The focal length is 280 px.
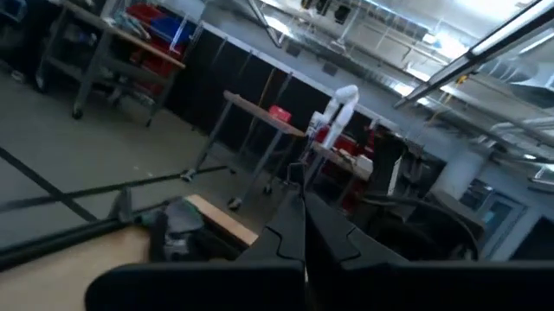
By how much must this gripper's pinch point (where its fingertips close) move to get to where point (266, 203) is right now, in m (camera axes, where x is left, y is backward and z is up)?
(0.154, -3.116, -0.504)

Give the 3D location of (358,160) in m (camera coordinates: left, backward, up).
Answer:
(-0.715, -2.503, -0.020)

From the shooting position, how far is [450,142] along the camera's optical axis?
4472 millimetres

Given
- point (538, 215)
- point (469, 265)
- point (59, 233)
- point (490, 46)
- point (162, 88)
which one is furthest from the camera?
point (538, 215)

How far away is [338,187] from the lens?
10.815ft

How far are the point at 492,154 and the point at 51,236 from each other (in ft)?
17.958

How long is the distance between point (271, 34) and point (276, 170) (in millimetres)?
2402

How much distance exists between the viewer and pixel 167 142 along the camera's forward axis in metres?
3.482

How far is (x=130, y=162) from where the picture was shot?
2.466 m

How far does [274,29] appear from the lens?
459.0cm

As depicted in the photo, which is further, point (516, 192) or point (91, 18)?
point (516, 192)

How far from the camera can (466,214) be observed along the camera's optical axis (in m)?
0.317

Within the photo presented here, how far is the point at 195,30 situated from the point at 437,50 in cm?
352.5

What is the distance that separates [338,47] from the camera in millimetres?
4435

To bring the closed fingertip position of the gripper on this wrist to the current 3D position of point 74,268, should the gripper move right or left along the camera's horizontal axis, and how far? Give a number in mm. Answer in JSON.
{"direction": "left", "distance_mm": 281}

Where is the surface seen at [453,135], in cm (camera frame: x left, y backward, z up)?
(-279.8, -446.0, 36.7)

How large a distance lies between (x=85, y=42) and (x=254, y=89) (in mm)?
2230

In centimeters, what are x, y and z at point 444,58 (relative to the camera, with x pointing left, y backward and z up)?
(-216.1, -361.9, 130.2)

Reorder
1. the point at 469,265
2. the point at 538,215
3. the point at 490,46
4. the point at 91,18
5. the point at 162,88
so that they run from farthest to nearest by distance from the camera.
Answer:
the point at 538,215 → the point at 162,88 → the point at 91,18 → the point at 490,46 → the point at 469,265

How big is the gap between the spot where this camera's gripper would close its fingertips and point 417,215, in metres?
0.294

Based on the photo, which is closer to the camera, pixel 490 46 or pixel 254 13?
pixel 490 46

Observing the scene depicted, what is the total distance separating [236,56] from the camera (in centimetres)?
443.6

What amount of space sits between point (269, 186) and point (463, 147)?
10.592 feet

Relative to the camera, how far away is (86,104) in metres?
3.204

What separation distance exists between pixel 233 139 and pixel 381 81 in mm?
2515

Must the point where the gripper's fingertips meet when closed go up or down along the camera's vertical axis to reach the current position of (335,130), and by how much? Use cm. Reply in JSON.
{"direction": "up", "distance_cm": 26.4}

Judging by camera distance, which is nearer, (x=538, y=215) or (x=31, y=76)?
(x=31, y=76)
